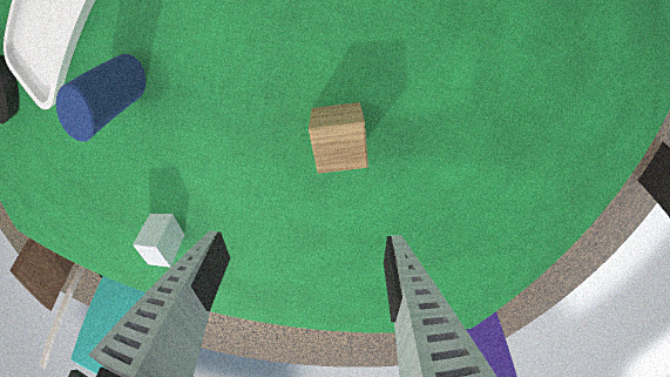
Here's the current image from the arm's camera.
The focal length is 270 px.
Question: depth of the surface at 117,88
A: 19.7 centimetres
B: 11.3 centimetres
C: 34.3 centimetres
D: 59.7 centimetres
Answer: B

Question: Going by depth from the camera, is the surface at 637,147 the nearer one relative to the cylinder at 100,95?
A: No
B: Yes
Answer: A

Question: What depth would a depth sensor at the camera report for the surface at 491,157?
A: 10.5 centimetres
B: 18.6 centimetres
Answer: B

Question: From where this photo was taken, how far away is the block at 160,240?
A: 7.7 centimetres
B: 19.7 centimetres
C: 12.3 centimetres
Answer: B

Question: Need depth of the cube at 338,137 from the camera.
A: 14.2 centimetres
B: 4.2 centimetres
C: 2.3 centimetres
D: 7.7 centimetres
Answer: A

